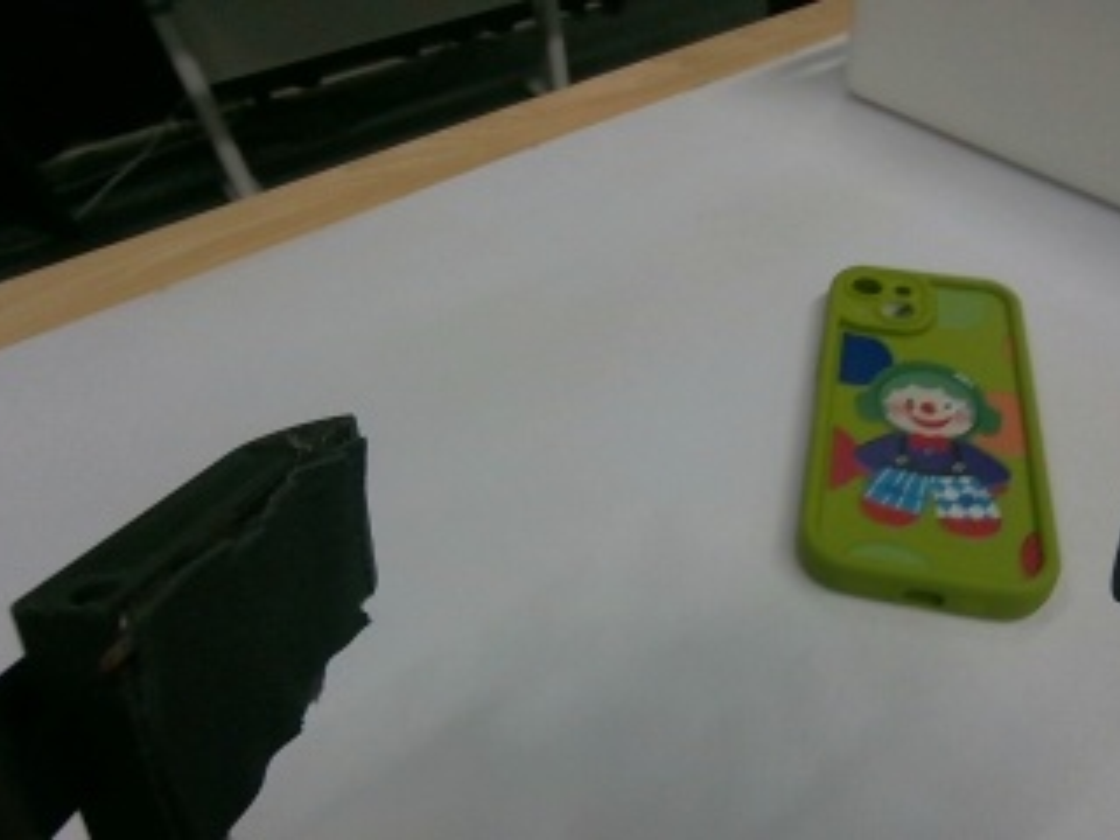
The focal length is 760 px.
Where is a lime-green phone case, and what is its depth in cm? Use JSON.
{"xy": [925, 512], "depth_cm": 23.4}
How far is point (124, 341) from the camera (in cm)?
31.8
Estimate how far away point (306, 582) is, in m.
0.07
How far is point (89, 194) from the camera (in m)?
1.62
